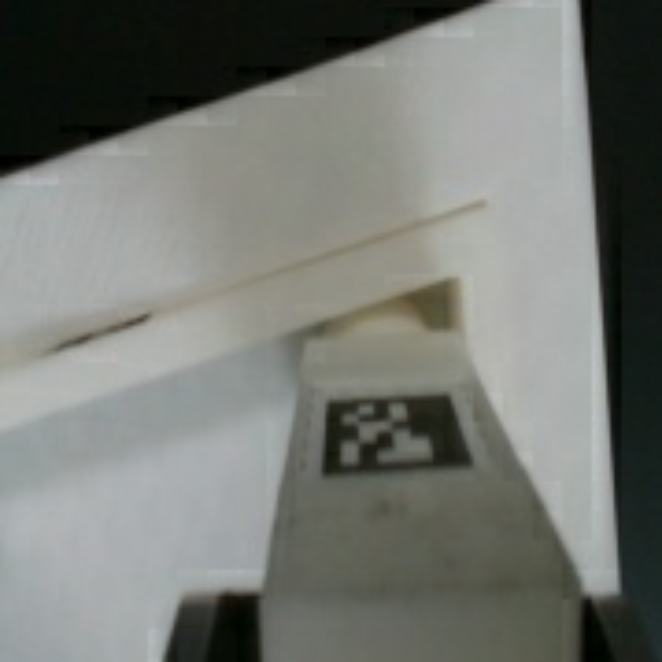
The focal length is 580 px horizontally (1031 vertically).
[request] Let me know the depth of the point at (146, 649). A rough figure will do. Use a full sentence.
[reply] The estimated depth of the point at (146, 649) from the camera is 16 cm.
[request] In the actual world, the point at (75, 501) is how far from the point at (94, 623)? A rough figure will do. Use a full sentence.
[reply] Between the point at (75, 501) and the point at (94, 623), the distance is 2 cm.
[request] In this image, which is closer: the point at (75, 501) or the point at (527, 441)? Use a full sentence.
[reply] Between the point at (75, 501) and the point at (527, 441), the one more in the foreground is the point at (527, 441).
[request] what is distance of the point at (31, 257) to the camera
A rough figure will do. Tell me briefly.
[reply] The depth of the point at (31, 257) is 12 cm.
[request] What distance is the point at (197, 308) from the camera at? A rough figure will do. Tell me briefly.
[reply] The depth at the point at (197, 308) is 12 cm.
